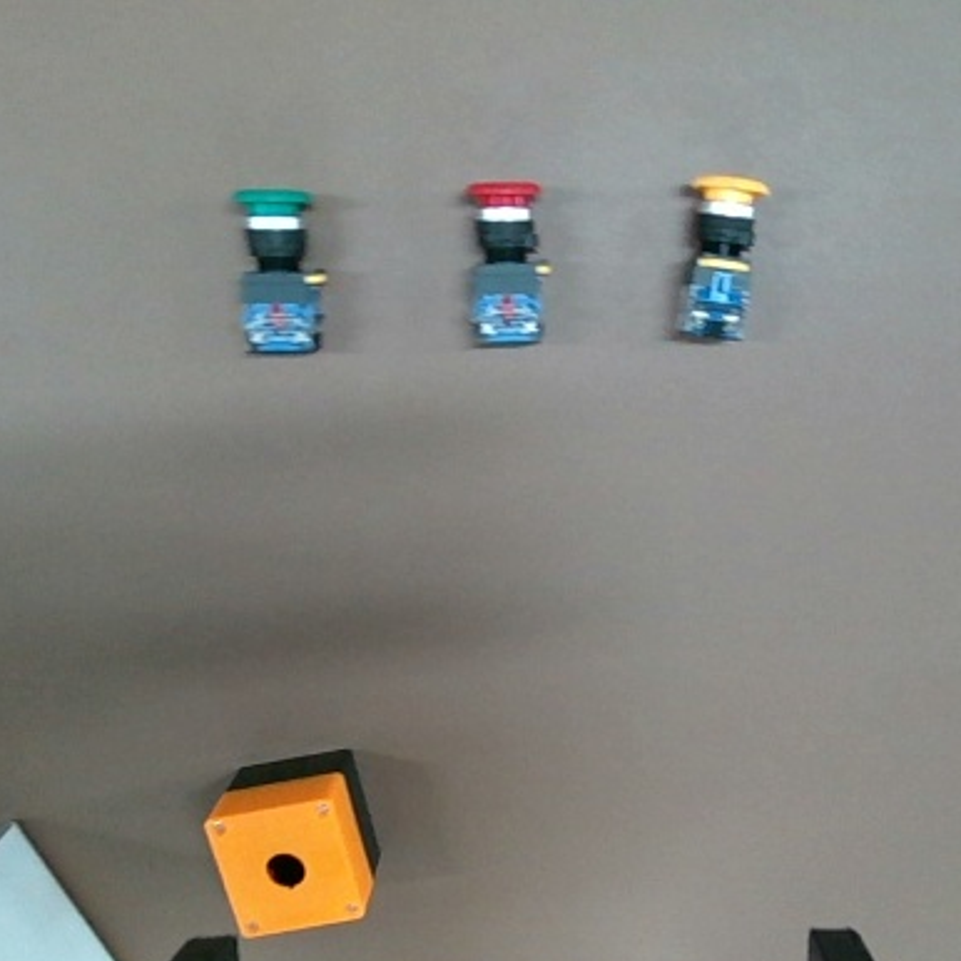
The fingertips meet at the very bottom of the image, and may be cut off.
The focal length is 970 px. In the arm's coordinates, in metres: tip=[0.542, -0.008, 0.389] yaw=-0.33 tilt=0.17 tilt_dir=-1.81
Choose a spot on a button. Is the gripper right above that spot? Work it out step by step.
Button: pixel (277, 270)
Spot straight below the gripper: (549, 507)
Gap right in the image: about -0.132 m
Gap up in the image: about 0.128 m
Image right, in the arm's axes = (cos(yaw), sin(yaw)) = (cos(-0.33), sin(-0.33)) = (0.946, -0.324)
Image up, in the arm's axes = (-sin(yaw), cos(yaw)) = (0.324, 0.946)
Move = gap right * image right + gap up * image up = -0.132 * (0.946, -0.324) + 0.128 * (0.324, 0.946) = (-0.083, 0.164) m
Target = tip + move = (0.542, -0.008) + (-0.083, 0.164) = (0.459, 0.156) m
Length of the move = sqrt((-0.083)^2 + 0.164^2) = 0.184 m
Lined up (within 0.02 m)? 0.184 >= 0.02, so no
